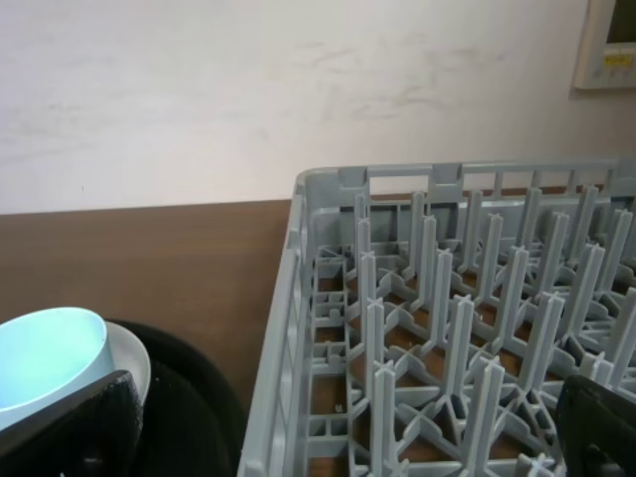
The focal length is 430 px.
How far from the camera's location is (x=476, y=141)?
0.601 m

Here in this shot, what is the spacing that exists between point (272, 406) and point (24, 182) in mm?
607

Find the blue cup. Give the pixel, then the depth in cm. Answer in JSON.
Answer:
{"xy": [29, 371], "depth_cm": 26.9}

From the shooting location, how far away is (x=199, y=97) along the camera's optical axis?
57.1 cm

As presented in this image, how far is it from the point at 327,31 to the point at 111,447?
0.541m

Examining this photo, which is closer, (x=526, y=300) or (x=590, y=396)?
(x=590, y=396)

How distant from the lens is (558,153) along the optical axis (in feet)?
2.000

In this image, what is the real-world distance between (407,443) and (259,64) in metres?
0.474

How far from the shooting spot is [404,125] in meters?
0.590

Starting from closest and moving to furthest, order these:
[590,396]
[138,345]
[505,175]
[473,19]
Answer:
[590,396]
[138,345]
[505,175]
[473,19]

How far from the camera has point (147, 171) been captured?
24.38 inches

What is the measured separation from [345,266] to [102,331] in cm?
23.2

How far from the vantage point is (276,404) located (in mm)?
195

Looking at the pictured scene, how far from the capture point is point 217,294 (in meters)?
0.440

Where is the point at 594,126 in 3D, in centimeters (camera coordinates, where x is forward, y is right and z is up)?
(59.1, 39.7, 16.1)

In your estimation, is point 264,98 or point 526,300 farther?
point 264,98

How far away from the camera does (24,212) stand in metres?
0.647

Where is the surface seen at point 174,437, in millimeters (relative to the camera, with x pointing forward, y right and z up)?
(287, -94, -131)
